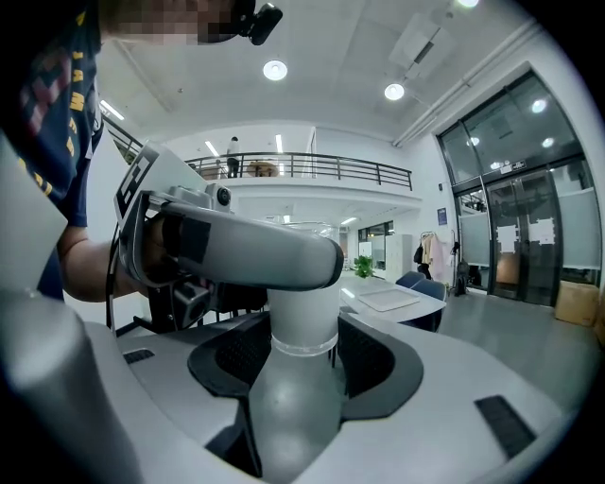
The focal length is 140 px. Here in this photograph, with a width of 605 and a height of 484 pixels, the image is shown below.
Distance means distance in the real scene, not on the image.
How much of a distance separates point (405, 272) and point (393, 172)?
3.253m

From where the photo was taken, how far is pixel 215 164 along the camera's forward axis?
329.1 centimetres

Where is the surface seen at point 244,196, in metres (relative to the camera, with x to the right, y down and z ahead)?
(-1.405, -1.110, 3.099)

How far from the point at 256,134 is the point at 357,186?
4353 mm

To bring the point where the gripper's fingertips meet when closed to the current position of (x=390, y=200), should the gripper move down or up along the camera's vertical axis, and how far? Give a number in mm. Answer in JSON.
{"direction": "up", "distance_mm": 1255}

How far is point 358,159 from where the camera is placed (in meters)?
3.683

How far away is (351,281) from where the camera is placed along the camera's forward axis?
1.565 m

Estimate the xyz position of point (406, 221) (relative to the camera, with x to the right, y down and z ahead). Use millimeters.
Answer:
(3557, -763, 4311)

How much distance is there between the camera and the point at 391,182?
3784 mm

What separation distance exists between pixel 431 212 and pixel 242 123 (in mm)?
6114

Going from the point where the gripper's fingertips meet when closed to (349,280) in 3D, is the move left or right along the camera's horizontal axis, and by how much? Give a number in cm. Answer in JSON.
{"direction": "right", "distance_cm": 53.0}

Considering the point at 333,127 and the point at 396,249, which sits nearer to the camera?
the point at 333,127

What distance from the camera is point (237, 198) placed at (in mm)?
3081

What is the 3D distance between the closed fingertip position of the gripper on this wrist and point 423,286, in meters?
1.403

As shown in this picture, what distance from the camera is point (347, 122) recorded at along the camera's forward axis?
3.556 metres

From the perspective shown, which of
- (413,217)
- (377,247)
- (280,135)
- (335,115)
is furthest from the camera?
(377,247)

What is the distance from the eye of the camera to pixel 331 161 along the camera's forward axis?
11.986 ft

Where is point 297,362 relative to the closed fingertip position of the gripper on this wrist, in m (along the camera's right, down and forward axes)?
(-0.064, 1.118, 1.058)

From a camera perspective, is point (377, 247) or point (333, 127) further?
point (377, 247)

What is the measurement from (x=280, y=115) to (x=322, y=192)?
2738 mm

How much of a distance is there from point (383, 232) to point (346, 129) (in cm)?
446.5

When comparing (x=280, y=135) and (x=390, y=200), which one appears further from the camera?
(x=280, y=135)

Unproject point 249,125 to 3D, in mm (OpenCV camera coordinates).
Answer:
(-1678, -3589, 3430)

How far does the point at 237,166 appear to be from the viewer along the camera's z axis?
3.325 m

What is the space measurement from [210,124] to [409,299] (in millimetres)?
5870

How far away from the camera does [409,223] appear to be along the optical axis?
13.706 feet

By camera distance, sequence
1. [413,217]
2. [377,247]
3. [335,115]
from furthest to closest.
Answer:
[377,247] > [413,217] > [335,115]
